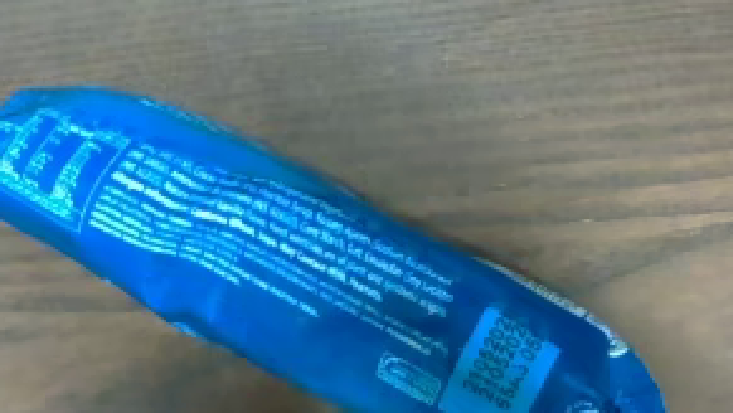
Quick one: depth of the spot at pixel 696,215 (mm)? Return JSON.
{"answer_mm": 213}
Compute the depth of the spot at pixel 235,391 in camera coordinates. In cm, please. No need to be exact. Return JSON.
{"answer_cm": 20}
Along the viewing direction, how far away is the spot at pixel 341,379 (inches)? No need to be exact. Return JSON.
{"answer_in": 7}
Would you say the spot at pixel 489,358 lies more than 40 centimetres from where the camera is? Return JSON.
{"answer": false}
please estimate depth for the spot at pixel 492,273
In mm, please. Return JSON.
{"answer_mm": 170}
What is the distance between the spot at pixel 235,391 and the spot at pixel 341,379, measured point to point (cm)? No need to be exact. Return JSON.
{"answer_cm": 4}
